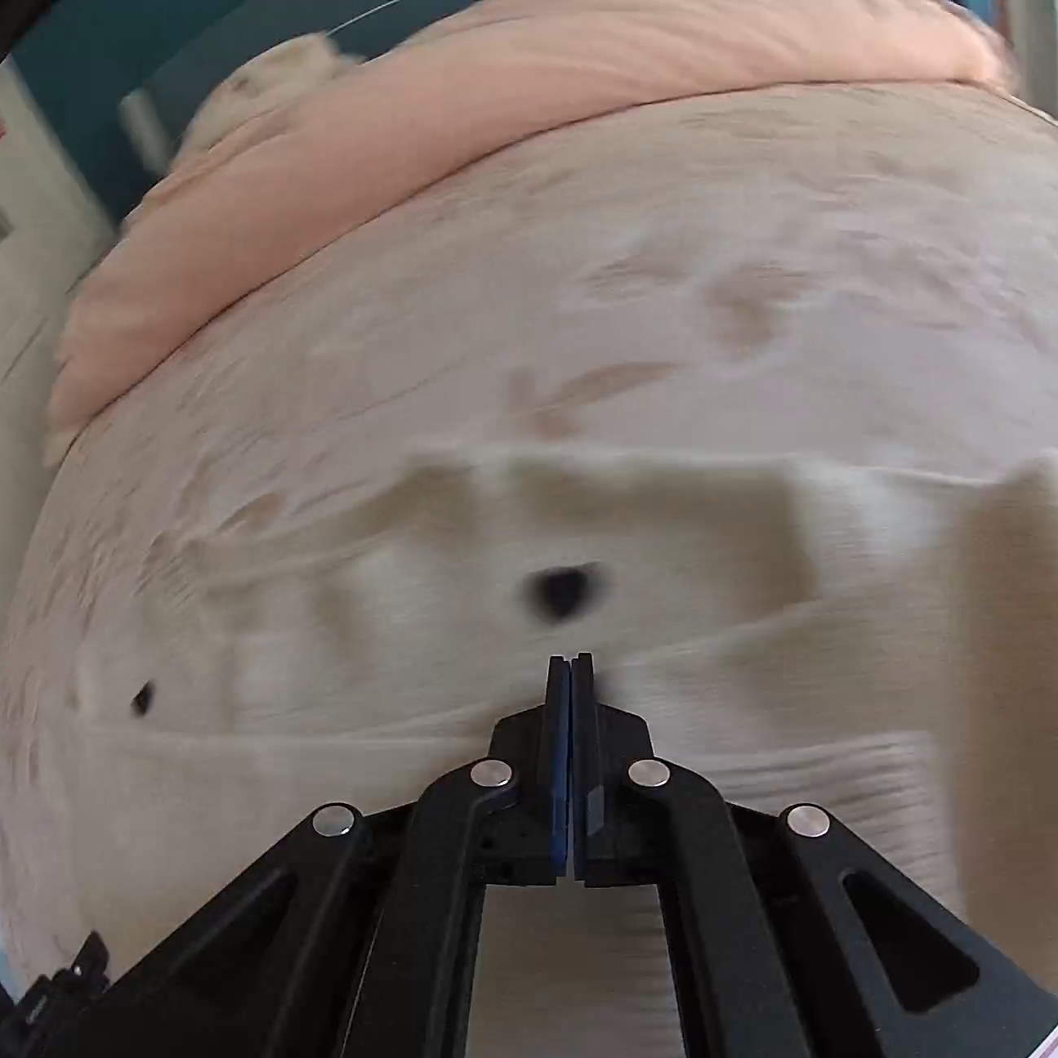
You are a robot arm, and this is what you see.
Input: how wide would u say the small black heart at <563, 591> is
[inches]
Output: 0.8 in
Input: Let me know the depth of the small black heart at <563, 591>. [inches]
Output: 5.9 in
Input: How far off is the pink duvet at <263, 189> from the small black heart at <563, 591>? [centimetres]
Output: 51.1 cm
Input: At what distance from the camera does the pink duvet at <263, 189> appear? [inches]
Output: 13.1 in
